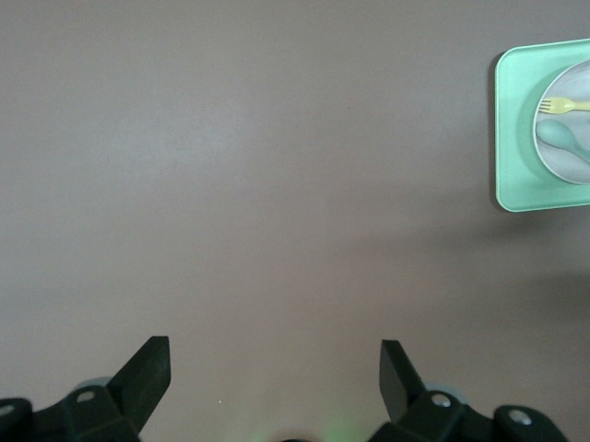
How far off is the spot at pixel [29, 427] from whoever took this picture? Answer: approx. 10.0 centimeters
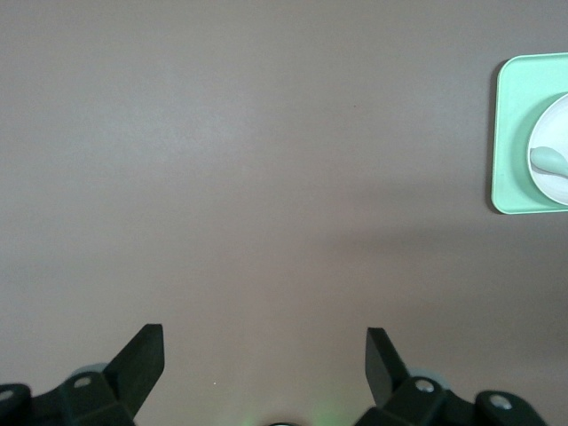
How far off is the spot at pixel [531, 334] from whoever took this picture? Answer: approx. 65.9 centimeters
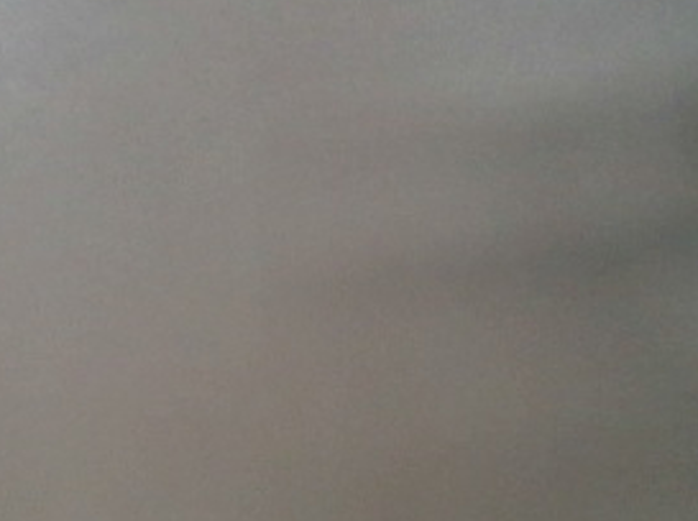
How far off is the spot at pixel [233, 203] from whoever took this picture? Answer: approx. 62.2 centimeters
